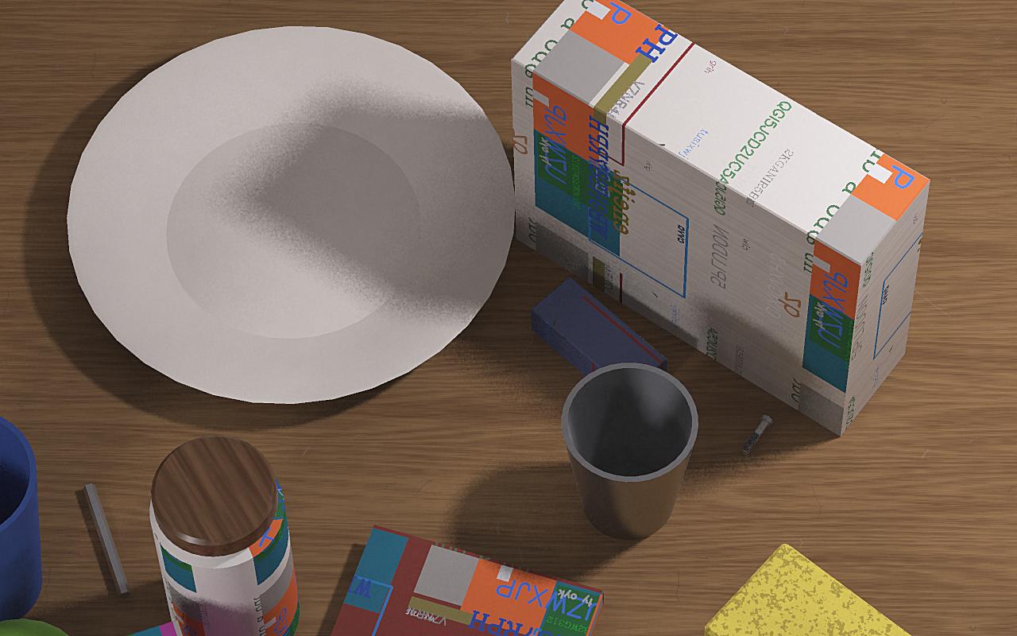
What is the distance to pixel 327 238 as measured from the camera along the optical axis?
1.941 metres

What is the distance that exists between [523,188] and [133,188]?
0.213 meters

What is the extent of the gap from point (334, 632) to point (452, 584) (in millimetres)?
63

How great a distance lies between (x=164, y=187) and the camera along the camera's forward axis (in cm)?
195.6

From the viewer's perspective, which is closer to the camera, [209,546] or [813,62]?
[209,546]

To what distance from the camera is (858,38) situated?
200.5 centimetres

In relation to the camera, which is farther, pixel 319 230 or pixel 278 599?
pixel 319 230

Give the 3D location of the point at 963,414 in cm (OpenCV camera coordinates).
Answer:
(23.1, 4.9, 188.4)

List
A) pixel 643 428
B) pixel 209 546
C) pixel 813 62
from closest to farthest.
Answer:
pixel 209 546 → pixel 643 428 → pixel 813 62

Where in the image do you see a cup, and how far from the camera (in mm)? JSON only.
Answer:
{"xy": [629, 446], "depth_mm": 1860}

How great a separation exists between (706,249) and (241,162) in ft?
0.934

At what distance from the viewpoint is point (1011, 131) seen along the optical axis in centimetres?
197.2

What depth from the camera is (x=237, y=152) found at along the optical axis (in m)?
1.969

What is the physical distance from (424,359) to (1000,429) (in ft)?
0.966

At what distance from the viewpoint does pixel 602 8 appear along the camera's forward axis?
5.958ft

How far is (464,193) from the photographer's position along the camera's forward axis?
6.374 ft

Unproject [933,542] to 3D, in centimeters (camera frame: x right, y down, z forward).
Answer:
(21.2, 11.2, 184.6)

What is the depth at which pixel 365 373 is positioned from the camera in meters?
1.880
